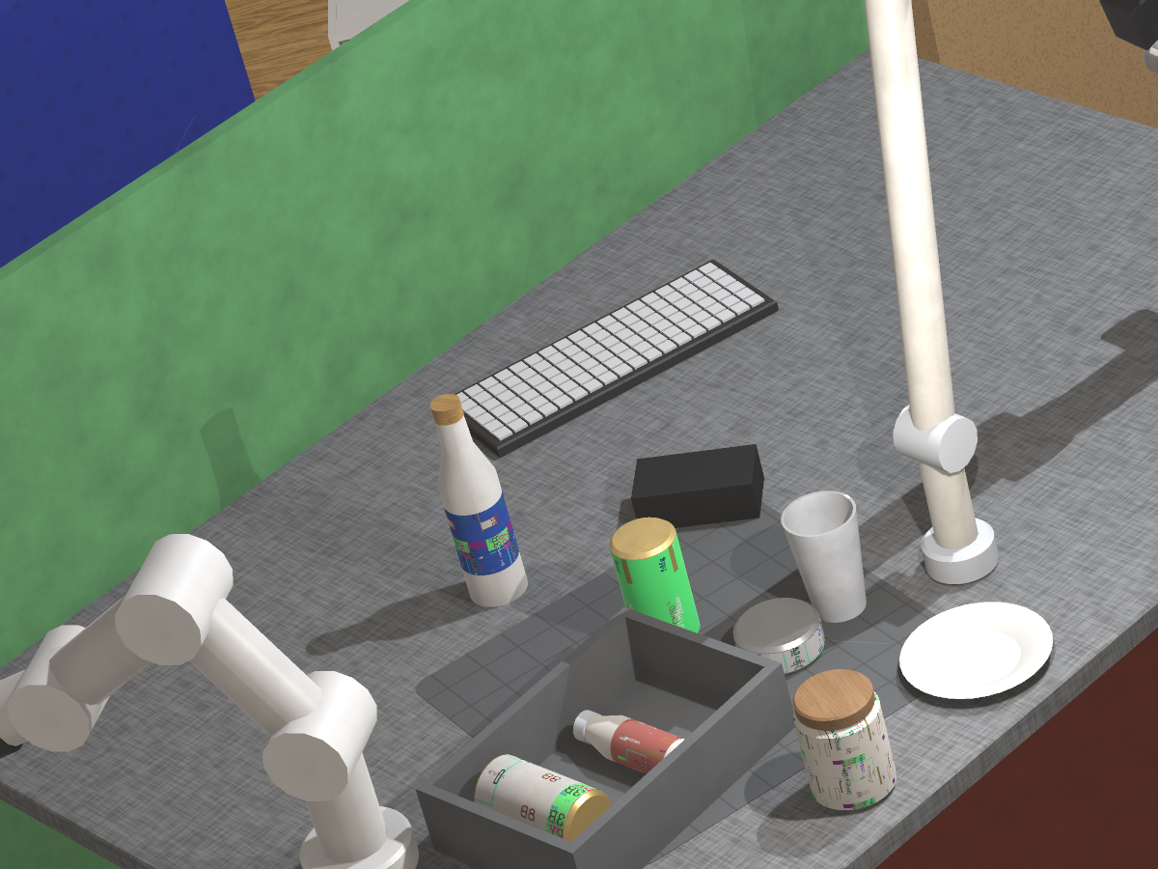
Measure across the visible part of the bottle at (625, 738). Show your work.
True size ≈ 4.2 cm
Edge pixels: (617, 762), (633, 719)
Size in the image = sqrt((633 - 617)^2 + (762 - 719)^2) = 46 px
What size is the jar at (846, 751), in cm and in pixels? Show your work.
True size ≈ 12.8 cm
Edge pixels: (826, 671), (861, 808)
Size in the image = sqrt((861 - 826)^2 + (808 - 671)^2) = 141 px
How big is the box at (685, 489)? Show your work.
True size ≈ 13.5 cm
Edge pixels: (632, 496), (764, 480)
Size in the image = sqrt((764 - 632)^2 + (496 - 480)^2) = 133 px
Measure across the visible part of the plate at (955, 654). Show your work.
True size ≈ 14.6 cm
Edge pixels: (901, 668), (1051, 631)
Size in the image = sqrt((1051 - 901)^2 + (668 - 631)^2) = 154 px
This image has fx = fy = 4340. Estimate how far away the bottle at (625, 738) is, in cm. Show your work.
Depth = focal length * true size / size in the image = 4340 * 4.2 / 46 = 396.3 cm
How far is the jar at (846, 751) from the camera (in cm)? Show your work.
Depth = focal length * true size / size in the image = 4340 * 12.8 / 141 = 394.0 cm
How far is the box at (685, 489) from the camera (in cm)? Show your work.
Depth = focal length * true size / size in the image = 4340 * 13.5 / 133 = 440.5 cm
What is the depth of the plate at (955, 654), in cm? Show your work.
Depth = focal length * true size / size in the image = 4340 * 14.6 / 154 = 411.5 cm
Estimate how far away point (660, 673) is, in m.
4.174
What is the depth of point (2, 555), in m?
4.421
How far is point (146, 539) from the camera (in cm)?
454.8
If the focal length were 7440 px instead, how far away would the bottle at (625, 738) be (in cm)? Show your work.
Depth = focal length * true size / size in the image = 7440 * 4.2 / 46 = 679.3 cm
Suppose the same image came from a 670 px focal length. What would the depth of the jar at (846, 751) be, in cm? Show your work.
Depth = focal length * true size / size in the image = 670 * 12.8 / 141 = 60.8 cm
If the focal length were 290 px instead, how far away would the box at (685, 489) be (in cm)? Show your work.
Depth = focal length * true size / size in the image = 290 * 13.5 / 133 = 29.4 cm
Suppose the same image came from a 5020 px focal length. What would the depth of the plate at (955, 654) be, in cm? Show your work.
Depth = focal length * true size / size in the image = 5020 * 14.6 / 154 = 475.9 cm
